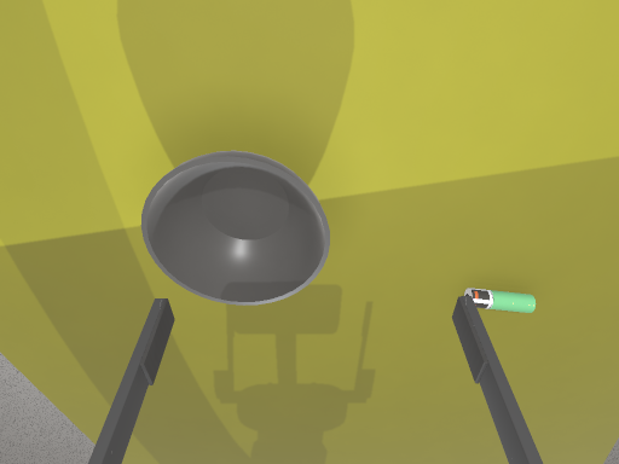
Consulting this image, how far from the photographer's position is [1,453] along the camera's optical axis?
1797mm

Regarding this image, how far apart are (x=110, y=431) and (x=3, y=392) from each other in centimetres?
186.5

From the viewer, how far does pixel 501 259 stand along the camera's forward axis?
0.952 ft

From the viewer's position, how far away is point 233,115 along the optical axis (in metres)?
0.226

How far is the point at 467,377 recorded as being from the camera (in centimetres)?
37.9

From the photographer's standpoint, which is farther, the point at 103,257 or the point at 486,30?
the point at 103,257

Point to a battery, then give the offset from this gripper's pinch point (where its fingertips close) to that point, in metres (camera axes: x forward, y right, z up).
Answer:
(502, 300), offset (0.164, 0.143, -0.025)

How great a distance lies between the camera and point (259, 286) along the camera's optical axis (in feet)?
0.869

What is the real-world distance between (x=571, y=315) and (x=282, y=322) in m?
0.236

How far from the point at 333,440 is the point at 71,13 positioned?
45.2 centimetres

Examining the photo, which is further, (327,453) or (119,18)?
(327,453)

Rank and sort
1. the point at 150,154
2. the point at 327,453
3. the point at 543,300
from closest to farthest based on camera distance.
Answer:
the point at 150,154, the point at 543,300, the point at 327,453

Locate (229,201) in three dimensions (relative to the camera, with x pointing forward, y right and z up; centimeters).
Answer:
(25.6, -5.1, 2.0)

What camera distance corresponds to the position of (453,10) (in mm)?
195

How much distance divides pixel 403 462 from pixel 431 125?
1.405 ft

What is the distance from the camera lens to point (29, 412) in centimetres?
158.6

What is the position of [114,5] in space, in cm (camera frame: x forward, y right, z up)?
(19.4, -9.4, 11.0)

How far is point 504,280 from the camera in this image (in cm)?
30.3

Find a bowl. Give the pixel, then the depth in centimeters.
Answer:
(236, 228), 26.9 centimeters
